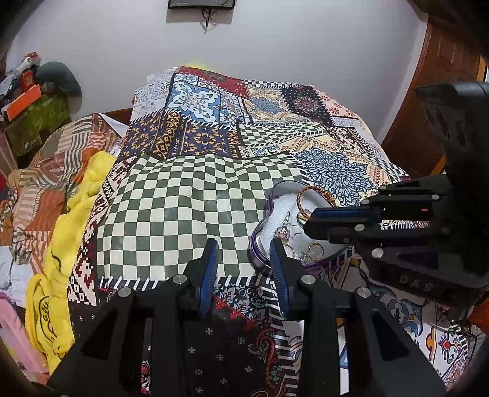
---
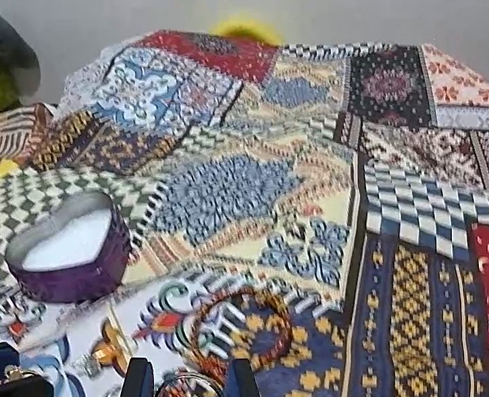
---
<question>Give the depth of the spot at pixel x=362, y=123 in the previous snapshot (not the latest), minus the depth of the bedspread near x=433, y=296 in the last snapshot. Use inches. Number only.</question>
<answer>13.5</answer>
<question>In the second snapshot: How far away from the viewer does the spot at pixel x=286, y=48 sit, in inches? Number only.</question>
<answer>32.9</answer>
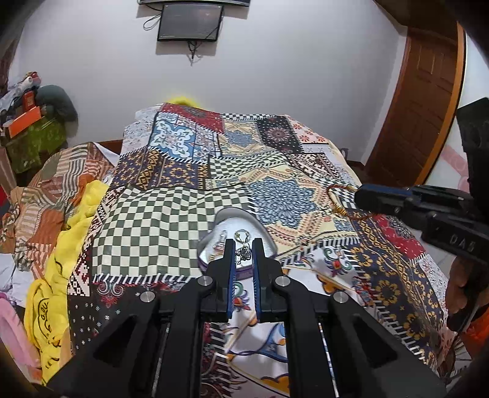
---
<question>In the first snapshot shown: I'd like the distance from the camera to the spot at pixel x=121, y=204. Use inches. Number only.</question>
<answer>7.0</answer>
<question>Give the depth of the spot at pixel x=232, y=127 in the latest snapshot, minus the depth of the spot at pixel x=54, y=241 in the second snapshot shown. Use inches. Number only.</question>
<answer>15.4</answer>
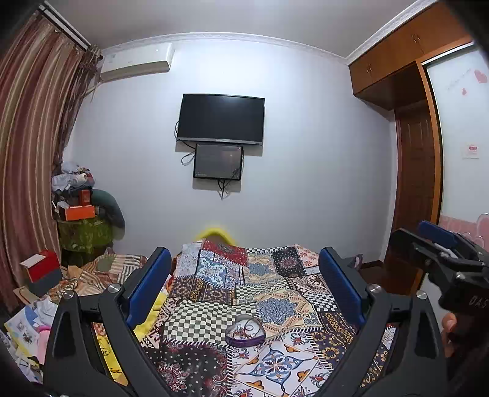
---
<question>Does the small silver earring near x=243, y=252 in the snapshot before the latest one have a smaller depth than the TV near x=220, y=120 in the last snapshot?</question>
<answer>yep</answer>
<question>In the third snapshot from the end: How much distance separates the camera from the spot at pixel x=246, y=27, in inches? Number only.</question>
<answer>54.8</answer>
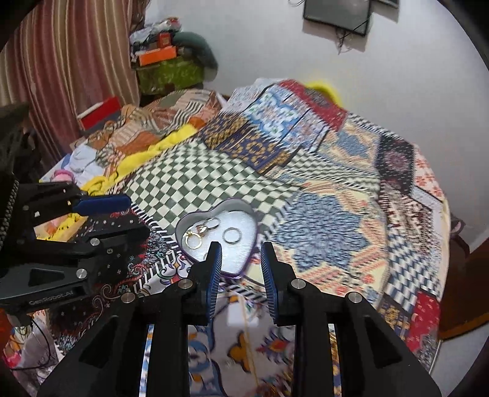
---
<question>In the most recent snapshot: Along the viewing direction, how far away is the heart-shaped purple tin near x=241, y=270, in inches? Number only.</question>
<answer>7.2</answer>
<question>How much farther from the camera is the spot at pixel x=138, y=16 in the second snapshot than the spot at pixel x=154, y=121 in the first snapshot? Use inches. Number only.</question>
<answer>43.2</answer>
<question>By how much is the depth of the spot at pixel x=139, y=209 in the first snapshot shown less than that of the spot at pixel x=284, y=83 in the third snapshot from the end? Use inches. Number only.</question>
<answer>42.2</answer>
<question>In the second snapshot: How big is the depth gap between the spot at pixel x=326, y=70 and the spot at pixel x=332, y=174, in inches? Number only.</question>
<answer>16.6</answer>
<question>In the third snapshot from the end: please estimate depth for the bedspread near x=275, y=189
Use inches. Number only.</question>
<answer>14.0</answer>
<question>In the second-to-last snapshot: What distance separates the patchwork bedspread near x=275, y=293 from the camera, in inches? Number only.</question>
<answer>23.2</answer>
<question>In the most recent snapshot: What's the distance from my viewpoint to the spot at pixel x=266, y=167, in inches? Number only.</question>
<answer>14.1</answer>
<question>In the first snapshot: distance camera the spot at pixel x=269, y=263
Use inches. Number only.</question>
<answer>5.9</answer>
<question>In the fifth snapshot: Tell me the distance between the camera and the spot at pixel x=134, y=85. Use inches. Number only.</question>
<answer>49.8</answer>
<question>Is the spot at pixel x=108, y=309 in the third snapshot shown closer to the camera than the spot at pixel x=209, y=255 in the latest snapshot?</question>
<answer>nope</answer>
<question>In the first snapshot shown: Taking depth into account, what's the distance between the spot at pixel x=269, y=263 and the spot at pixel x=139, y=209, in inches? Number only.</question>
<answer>5.5</answer>
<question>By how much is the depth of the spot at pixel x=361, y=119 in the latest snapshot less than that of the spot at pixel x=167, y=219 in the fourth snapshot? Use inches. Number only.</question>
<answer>40.7</answer>
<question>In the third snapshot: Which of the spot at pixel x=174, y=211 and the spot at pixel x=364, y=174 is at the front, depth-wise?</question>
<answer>spot at pixel x=174, y=211</answer>
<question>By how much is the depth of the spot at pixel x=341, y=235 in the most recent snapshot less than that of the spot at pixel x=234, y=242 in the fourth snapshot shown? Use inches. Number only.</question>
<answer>56.7</answer>
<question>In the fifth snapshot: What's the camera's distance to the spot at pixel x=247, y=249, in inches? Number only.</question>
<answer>8.0</answer>
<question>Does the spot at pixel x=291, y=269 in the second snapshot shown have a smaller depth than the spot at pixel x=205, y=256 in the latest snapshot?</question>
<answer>nope</answer>
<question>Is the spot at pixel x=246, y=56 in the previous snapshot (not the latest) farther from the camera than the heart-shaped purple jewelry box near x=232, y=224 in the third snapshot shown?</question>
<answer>yep</answer>
